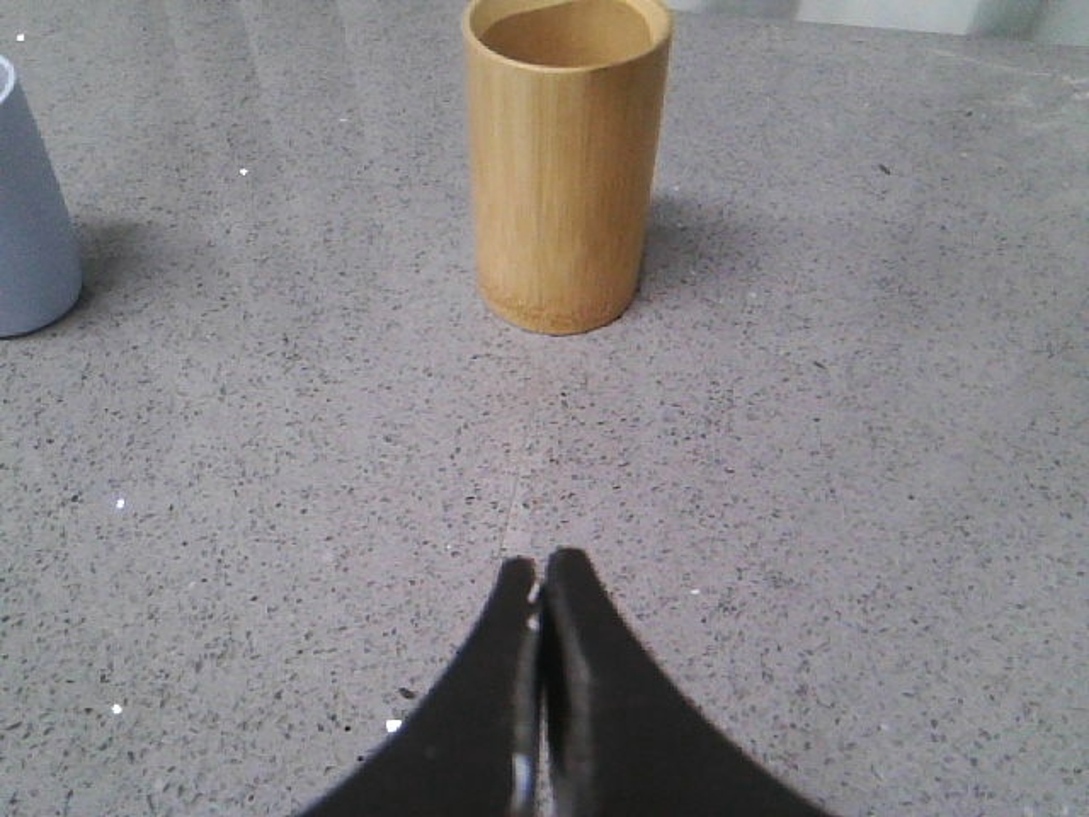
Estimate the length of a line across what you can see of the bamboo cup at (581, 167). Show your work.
Real size: about 7.6 cm
Opposite edges: (470, 167), (654, 167)
Size in the image = 654 - 470 = 184 px
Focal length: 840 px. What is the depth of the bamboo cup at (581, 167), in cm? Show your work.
Distance from the camera = focal length * real size / size in the image = 840 * 7.6 / 184 = 34.7 cm
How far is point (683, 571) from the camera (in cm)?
30.6
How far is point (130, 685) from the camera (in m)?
0.27
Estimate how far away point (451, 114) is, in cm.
52.0
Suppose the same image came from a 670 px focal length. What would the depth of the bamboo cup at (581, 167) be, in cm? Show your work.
Distance from the camera = focal length * real size / size in the image = 670 * 7.6 / 184 = 27.7 cm
